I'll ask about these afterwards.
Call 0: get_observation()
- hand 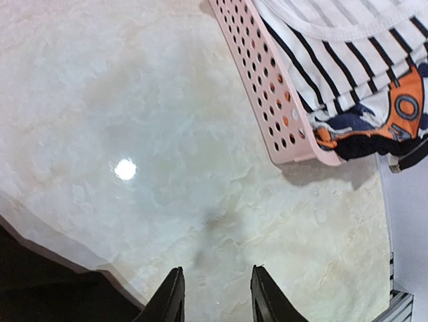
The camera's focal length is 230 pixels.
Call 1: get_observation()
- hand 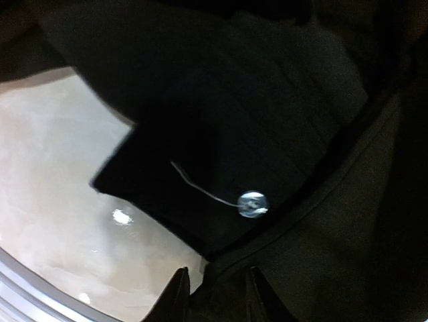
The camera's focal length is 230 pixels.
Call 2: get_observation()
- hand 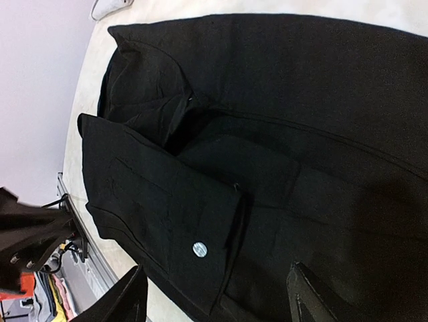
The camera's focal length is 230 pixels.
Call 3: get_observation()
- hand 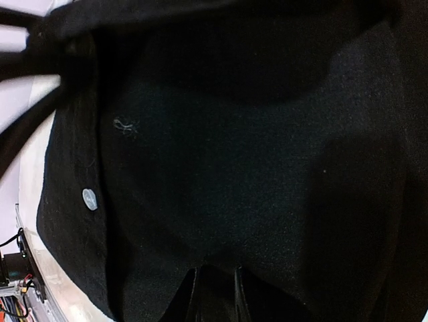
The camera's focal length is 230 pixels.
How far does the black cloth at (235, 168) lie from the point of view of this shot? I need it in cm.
10.4 centimeters from the camera.
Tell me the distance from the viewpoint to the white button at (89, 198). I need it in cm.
Somewhere near 16.0 centimeters.
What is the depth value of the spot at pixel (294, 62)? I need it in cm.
The depth is 9.2 centimeters.
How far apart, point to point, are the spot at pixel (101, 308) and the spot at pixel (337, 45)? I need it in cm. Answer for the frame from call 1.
approx 18.7 centimeters
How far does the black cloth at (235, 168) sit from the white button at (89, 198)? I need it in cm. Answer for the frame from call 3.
I'd say 12.4 centimeters.
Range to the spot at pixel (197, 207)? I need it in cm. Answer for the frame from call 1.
Roughly 8.9 centimeters from the viewpoint.
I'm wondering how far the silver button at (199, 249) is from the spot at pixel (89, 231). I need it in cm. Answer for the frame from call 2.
That's roughly 31.9 centimeters.
